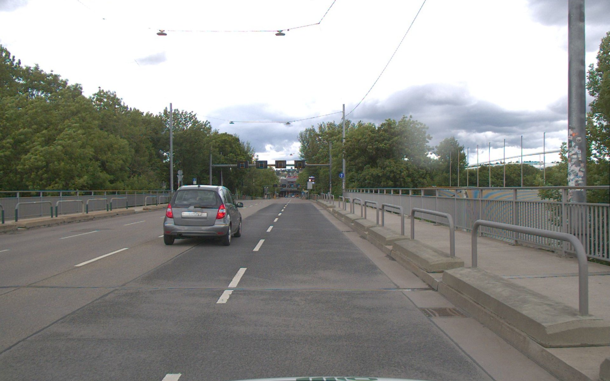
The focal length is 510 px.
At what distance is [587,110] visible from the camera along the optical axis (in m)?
10.3

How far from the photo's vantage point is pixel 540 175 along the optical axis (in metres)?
13.2

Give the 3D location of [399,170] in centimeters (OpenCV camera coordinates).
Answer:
(859, -152, 4930)

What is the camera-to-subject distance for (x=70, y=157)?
35.4 m

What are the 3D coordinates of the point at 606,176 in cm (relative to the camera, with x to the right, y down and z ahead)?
(659, -24, 1143)

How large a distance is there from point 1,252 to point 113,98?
55.6 metres

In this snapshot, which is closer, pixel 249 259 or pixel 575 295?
pixel 575 295

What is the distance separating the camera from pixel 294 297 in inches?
288

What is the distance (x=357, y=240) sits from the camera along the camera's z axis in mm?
15496

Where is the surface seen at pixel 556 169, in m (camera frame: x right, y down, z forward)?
(6.31, -0.44, 13.15)

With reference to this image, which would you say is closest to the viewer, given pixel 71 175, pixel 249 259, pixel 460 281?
pixel 460 281

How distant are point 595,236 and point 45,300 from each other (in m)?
8.86

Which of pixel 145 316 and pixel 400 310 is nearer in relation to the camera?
pixel 145 316

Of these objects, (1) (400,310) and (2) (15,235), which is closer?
(1) (400,310)

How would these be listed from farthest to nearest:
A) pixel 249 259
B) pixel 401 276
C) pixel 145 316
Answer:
1. pixel 249 259
2. pixel 401 276
3. pixel 145 316

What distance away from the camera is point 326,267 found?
33.7 ft

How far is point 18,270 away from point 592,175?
42.0 feet

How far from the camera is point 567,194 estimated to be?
9934 millimetres

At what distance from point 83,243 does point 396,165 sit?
38.5 metres

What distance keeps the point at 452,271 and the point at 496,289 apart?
1446 millimetres

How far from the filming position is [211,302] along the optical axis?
6.91 m

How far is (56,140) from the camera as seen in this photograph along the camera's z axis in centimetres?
3698

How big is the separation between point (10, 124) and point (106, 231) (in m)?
21.1
